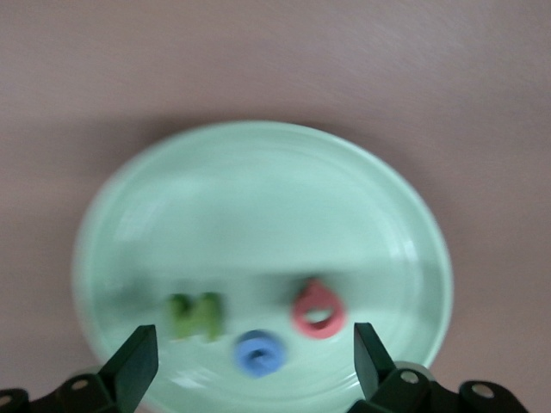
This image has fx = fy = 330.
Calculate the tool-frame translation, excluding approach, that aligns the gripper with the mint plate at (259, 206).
Right: 0.1cm, then up: 5.8cm.
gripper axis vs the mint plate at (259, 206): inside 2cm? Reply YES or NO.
NO.
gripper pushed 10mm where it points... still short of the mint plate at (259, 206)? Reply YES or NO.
YES.
